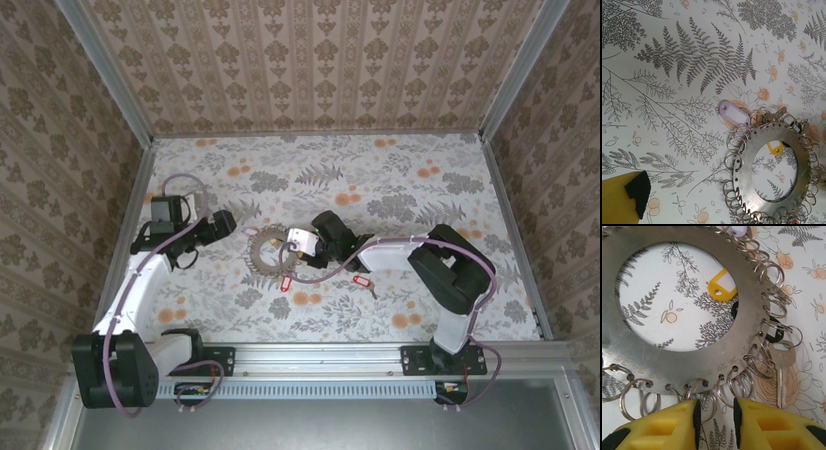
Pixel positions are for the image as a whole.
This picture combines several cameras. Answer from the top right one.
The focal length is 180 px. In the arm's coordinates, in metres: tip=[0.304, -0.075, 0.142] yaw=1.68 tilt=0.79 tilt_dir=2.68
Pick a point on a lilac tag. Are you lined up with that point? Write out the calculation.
Lilac tag: pixel (733, 113)
Where the gripper would land, going straight down: (682, 162)
Error right in the image ≈ 0.063 m
Error up in the image ≈ 0.060 m
Image right, in the arm's axes = (cos(yaw), sin(yaw)) = (cos(1.68), sin(1.68)) = (-0.109, 0.994)
Image up, in the arm's axes = (-sin(yaw), cos(yaw)) = (-0.994, -0.109)
Move = error right · image right + error up · image up = 0.063 · (-0.109, 0.994) + 0.060 · (-0.994, -0.109) = (-0.067, 0.056) m
Goal = tip + move = (0.304, -0.075) + (-0.067, 0.056) = (0.237, -0.019) m
Distance to move = √((-0.067)² + 0.056²) = 0.087 m
Lined up (within 0.02 m)? 0.087 ≥ 0.02, so no
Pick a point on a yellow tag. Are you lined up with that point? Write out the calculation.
Yellow tag: pixel (775, 148)
Where the gripper would land, going straight down: (682, 162)
Error right in the image ≈ 0.134 m
Error up in the image ≈ 0.013 m
Image right, in the arm's axes = (cos(yaw), sin(yaw)) = (cos(1.68), sin(1.68)) = (-0.109, 0.994)
Image up, in the arm's axes = (-sin(yaw), cos(yaw)) = (-0.994, -0.109)
Move = error right · image right + error up · image up = 0.134 · (-0.109, 0.994) + 0.013 · (-0.994, -0.109) = (-0.028, 0.132) m
Goal = tip + move = (0.304, -0.075) + (-0.028, 0.132) = (0.276, 0.057) m
Distance to move = √((-0.028)² + 0.132²) = 0.135 m
Lined up (within 0.02 m)? 0.135 ≥ 0.02, so no
